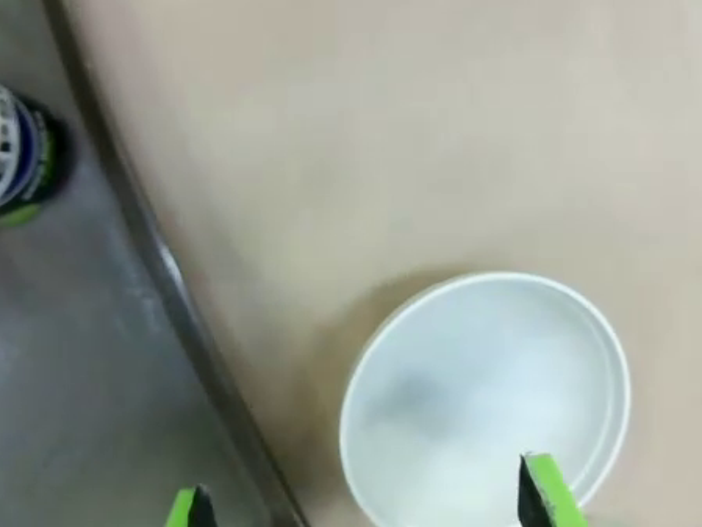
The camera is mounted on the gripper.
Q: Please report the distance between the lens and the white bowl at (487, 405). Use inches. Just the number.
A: 9
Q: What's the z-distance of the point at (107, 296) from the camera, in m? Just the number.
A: 0.22
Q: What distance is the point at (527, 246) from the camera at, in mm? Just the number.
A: 238
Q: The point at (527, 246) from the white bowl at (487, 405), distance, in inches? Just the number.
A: 3
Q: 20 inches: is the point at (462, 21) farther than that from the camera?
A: no
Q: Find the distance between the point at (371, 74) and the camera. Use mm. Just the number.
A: 223
